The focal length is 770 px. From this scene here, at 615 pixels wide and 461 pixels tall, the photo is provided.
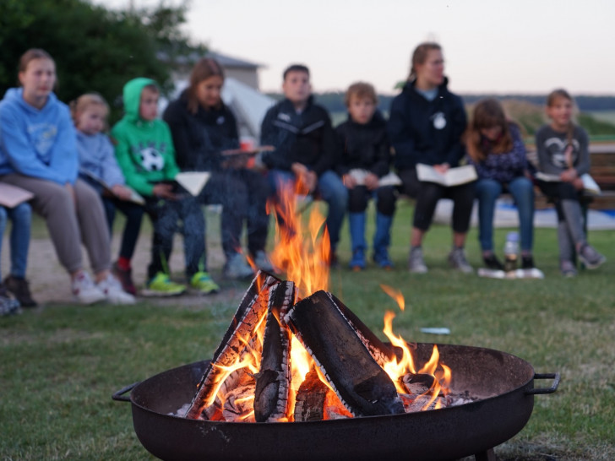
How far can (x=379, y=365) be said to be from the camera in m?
2.42

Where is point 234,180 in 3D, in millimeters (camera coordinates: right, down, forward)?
(-663, -456, 7027)

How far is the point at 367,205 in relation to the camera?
7820 millimetres

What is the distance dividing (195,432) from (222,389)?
0.44 m

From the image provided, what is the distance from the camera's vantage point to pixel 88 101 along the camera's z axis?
687 centimetres

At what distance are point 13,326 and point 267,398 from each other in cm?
337

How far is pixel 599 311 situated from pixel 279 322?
3.36m

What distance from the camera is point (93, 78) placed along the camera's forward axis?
16.9 meters

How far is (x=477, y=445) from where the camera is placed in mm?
2143

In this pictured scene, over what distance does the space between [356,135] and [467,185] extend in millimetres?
1258

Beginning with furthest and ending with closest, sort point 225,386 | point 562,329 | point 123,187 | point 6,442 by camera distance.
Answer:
1. point 123,187
2. point 562,329
3. point 6,442
4. point 225,386

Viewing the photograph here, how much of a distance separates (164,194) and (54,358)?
2598 mm

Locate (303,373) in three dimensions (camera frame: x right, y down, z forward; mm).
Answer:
(-12, 466, 2523)

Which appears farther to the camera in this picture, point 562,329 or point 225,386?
point 562,329

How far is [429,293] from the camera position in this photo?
600 cm

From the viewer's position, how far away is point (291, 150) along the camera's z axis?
7637mm

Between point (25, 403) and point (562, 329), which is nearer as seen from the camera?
point (25, 403)

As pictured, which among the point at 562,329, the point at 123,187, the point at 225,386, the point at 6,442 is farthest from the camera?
the point at 123,187

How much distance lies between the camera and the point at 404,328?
4793mm

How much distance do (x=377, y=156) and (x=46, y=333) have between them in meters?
4.04

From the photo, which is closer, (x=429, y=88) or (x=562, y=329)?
(x=562, y=329)

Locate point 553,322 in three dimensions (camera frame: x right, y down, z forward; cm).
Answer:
(153, 58, 482)

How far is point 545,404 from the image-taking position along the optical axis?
3320 millimetres
